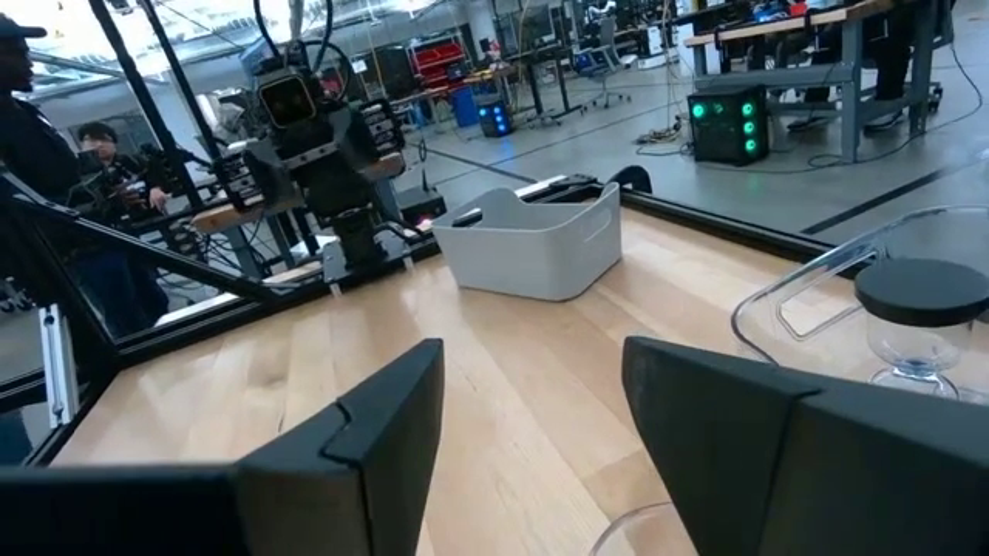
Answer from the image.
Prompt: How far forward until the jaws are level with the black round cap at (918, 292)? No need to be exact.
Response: 10 cm

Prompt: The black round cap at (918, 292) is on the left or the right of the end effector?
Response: right

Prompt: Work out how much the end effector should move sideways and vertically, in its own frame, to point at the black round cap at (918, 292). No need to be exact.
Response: 17 cm right / 3 cm down

